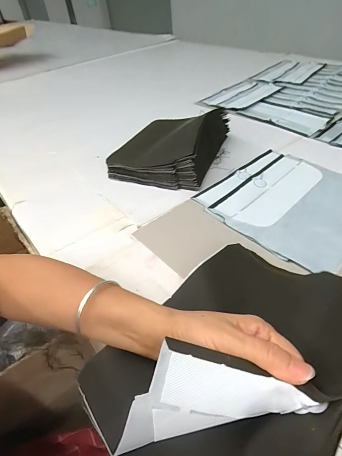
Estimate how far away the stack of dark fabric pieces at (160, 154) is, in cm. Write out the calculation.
Opposite edges: (105, 160), (226, 138)
Actual size ≈ 27.4 cm
Size in the image = √((226 - 105)² + (160 - 138)²) = 123 px
Focal length ≈ 280 px
Distance = focal length × actual size / size in the image = 280 × 27.4 / 123 = 62.4 cm
